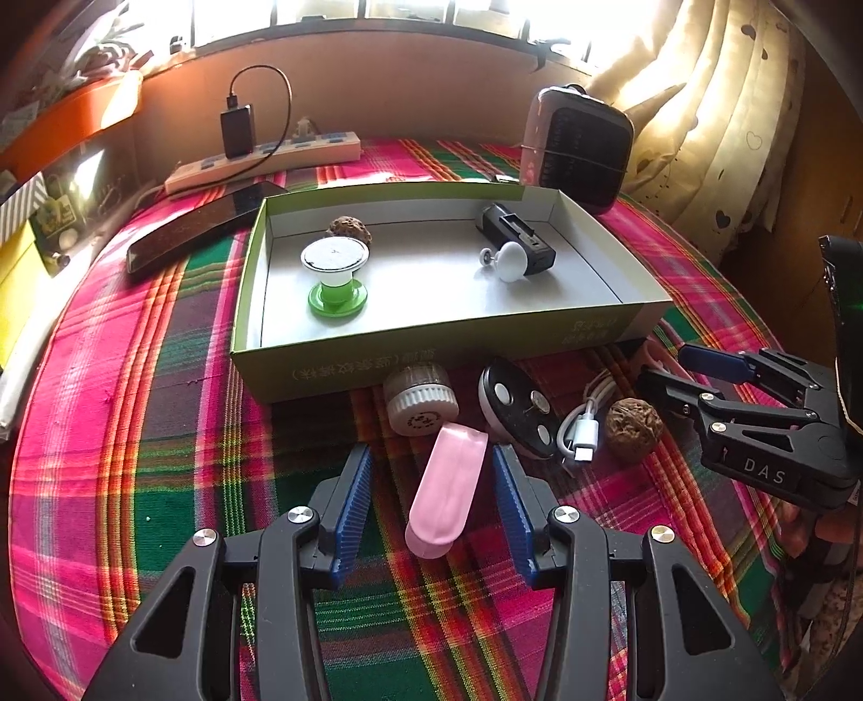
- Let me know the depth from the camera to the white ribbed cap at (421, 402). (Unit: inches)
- 4.5 inches.
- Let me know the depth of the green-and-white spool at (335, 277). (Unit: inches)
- 6.0 inches.
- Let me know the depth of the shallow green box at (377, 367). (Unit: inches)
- 5.3 inches.
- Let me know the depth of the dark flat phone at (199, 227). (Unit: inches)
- 8.2 inches.
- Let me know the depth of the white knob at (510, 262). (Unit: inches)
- 7.5 inches.
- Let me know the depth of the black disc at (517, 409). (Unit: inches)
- 4.8 inches.
